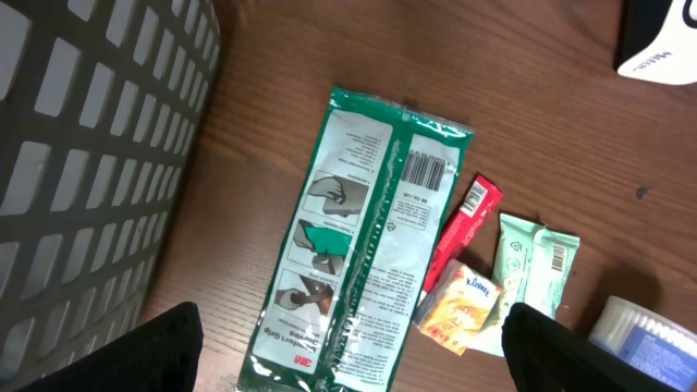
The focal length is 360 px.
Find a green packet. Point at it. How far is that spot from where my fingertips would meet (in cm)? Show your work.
Where the fingertips would meet: pixel (348, 321), depth ≈ 9.5 cm
Green packet: pixel (386, 163), depth ≈ 32.6 cm
Ahead = object depth - fingertip depth = 32.6 - 9.5 = 23.1 cm
Right of the fingertips ≈ 3.3 cm
Down from the fingertips ≈ -6.3 cm
Straight-line distance = sqrt(ahead^2 + right^2 + down^2) = sqrt(23.1^2 + 3.3^2 + (-6.3)^2) = 24.2 cm
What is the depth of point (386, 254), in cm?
32.2
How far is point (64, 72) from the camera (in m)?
0.121
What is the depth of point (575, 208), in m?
0.361
